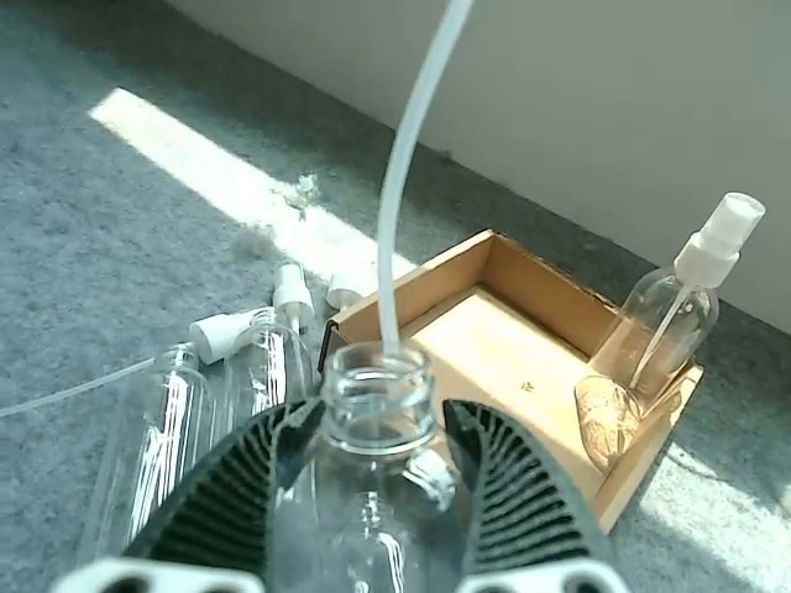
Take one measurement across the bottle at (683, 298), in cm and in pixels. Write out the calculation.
True span ~ 15.0 cm
Edge pixels: (589, 455), (746, 195)
Span in the image = sqrt((746 - 589)**2 + (455 - 195)**2) = 304 px
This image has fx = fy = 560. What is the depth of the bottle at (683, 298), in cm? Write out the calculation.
Depth = focal length * true span / span in the image = 560 * 15.0 / 304 = 27.6 cm
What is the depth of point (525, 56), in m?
0.447
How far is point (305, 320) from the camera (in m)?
0.321
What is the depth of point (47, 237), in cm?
33.3
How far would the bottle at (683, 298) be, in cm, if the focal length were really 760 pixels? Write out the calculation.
Depth = focal length * true span / span in the image = 760 * 15.0 / 304 = 37.5 cm
